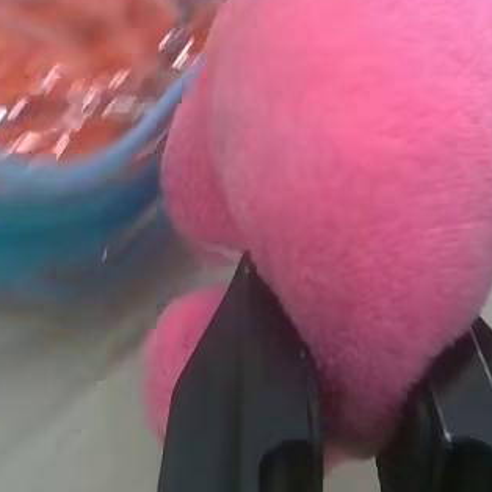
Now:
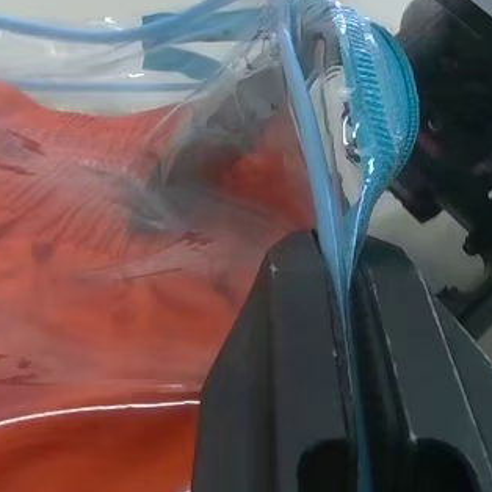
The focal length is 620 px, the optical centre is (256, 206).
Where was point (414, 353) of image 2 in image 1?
on the gripper
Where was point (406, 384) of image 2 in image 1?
on the gripper
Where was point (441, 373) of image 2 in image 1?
on the gripper
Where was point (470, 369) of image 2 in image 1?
on the gripper
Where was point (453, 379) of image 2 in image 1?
on the gripper
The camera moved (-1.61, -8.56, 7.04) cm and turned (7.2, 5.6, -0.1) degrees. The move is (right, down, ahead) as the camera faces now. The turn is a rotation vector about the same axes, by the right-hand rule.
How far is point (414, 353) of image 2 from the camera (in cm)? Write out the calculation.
In image 1: it moves with the camera, so can't triangulate
Estimated depth ~ 6.5 cm
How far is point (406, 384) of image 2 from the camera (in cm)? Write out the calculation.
In image 1: it moves with the camera, so can't triangulate
Estimated depth ~ 6.2 cm
